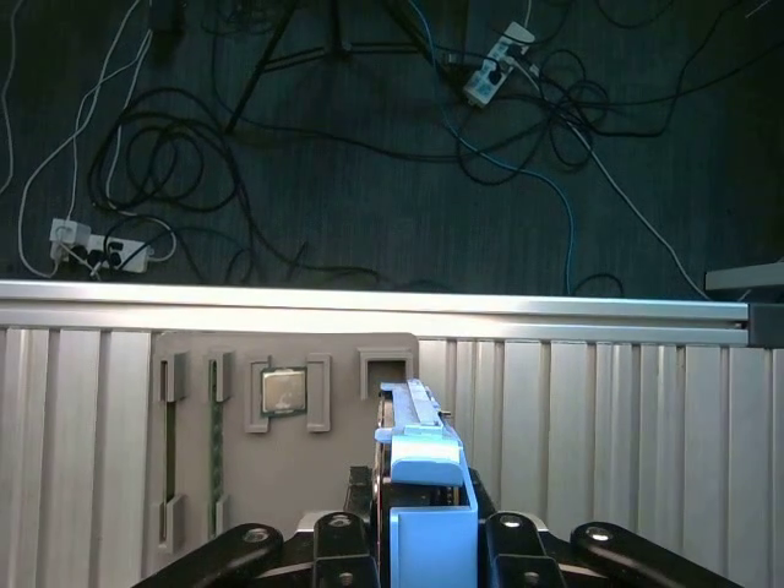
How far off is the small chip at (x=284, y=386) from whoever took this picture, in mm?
Roughly 371 millimeters
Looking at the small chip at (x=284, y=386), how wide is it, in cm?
Roughly 3.3 centimeters
